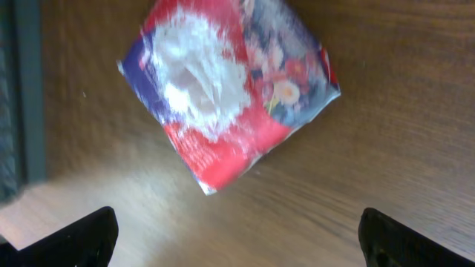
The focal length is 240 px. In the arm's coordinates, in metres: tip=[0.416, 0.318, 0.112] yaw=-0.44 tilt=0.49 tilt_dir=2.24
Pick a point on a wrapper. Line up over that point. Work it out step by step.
Wrapper: at (225, 67)
Spot straight below the gripper: (297, 147)
Gap right in the image ≈ -0.033 m
Gap up in the image ≈ 0.061 m
Image right, in the arm's axes = (cos(yaw), sin(yaw)) = (cos(-0.44), sin(-0.44)) = (0.905, -0.426)
Image up, in the arm's axes = (-sin(yaw), cos(yaw)) = (0.426, 0.905)
Move = gap right · image right + gap up · image up = -0.033 · (0.905, -0.426) + 0.061 · (0.426, 0.905) = (-0.004, 0.069) m
New position = tip + move = (0.416, 0.318) + (-0.004, 0.069) = (0.412, 0.387) m
Length of the move = √((-0.004)² + 0.069²) = 0.069 m
Lined up before moving (within 0.02 m)? 0.069 ≥ 0.02, so no
